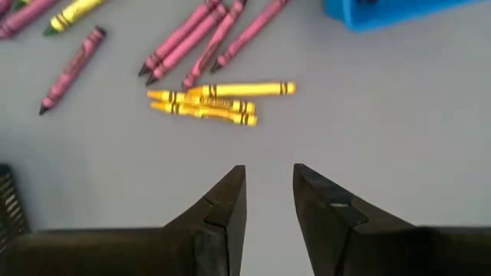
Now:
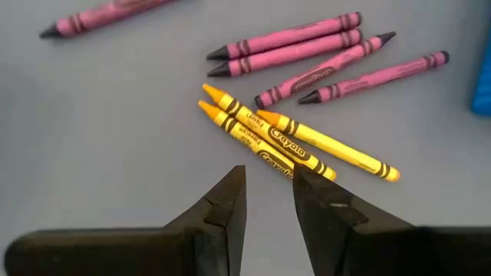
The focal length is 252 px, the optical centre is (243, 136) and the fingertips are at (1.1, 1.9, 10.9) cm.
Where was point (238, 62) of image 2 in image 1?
[158, 68]
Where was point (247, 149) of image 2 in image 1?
[194, 118]
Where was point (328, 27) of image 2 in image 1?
[200, 13]
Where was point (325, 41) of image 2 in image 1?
[203, 24]
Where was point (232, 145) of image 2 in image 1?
[184, 120]
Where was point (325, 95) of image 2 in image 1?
[222, 61]
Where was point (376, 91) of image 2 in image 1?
[256, 39]
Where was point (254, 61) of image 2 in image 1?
[167, 63]
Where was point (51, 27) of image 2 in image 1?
[41, 106]
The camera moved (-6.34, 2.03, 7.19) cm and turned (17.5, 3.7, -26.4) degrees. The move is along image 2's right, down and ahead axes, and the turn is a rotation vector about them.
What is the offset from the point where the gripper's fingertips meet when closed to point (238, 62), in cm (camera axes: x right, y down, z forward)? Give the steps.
Same point in image 1: (158, 68)
Lens distortion: small
Without the rotation = (158, 68) rotated by (-17.5, -3.7, 26.4) degrees = (166, 110)
Parallax in x = 166 - 238 = -72 px
Pixels from centre = 166 - 243 = -77 px
Depth = (focal length · move right - pixels from centre · move ahead) / parallax = (252 · (-6.34) - (-77) · 7.19) / (-72) = (-1597.68 - (-553.63)) / (-72) = -1044.05 / (-72) = 14.5 cm
Right of the camera = (x - centre x) · depth / focal length = (238 - 243) · 14.5 / 252 = -0.3 cm
Down from the camera = (y - centre y) · depth / focal length = (62 - 136) · 14.5 / 252 = -4.3 cm
Offset = (right, down, depth) - fingertips = (-0.3, -4.3, 14.5) - (1.1, 1.9, 10.9) = (-1.4, -6.2, 3.6) cm
Would closing now pinch that exact spot? no
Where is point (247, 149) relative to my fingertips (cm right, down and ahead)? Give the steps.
Same point in image 1: (194, 118)
Lens distortion: small
Without the rotation = (194, 118) rotated by (-17.5, -3.7, 26.4) degrees = (172, 169)
Parallax in x = 172 - 247 = -75 px
Pixels from centre = 172 - 243 = -71 px
Depth = (focal length · move right - pixels from centre · move ahead) / parallax = (252 · (-6.34) - (-71) · 7.19) / (-75) = (-1597.68 - (-510.49)) / (-75) = -1087.19 / (-75) = 14.5 cm
Right of the camera = (x - centre x) · depth / focal length = (247 - 243) · 14.5 / 252 = 0.2 cm
Down from the camera = (y - centre y) · depth / focal length = (149 - 136) · 14.5 / 252 = 0.7 cm
Offset = (right, down, depth) - fingertips = (0.2, 0.7, 14.5) - (1.1, 1.9, 10.9) = (-0.9, -1.2, 3.6) cm
Would closing now pinch that exact spot? no
